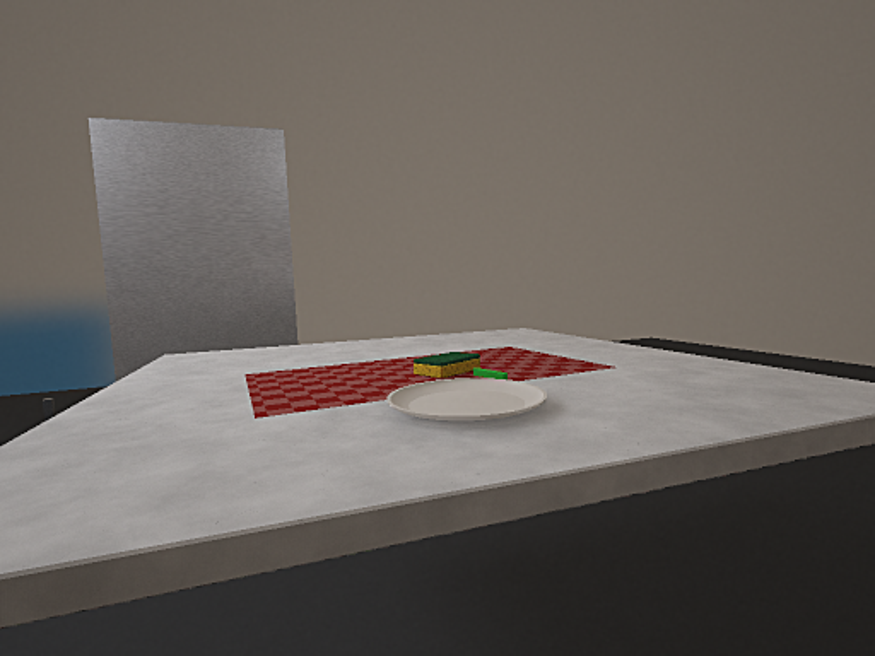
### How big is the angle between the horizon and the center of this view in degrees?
Around 5°.

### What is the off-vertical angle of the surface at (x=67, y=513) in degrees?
Around 90°.

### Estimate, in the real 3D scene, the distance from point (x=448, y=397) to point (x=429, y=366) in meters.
Around 0.146 metres.

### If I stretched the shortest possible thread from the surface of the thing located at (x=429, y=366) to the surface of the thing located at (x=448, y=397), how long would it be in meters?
Around 0.072 metres.

